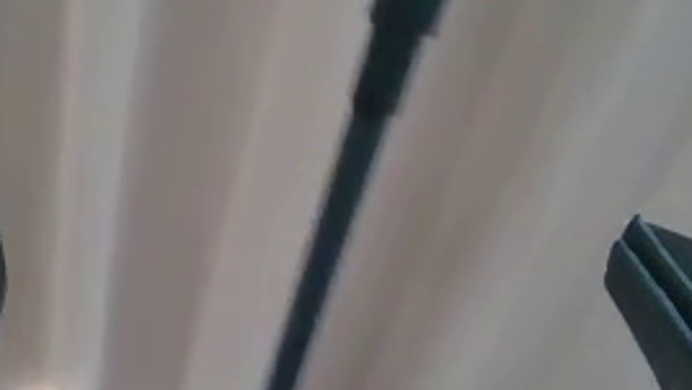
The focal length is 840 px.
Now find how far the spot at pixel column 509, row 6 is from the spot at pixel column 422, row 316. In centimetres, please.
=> approx 33.8 cm
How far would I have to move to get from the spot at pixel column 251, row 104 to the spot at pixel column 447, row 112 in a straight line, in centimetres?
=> Close to 17.1 cm.
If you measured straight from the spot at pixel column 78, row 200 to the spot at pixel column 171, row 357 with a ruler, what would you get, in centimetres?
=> Close to 22.5 cm.
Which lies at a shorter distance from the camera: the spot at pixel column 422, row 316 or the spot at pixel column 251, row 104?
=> The spot at pixel column 251, row 104, by the look of it.
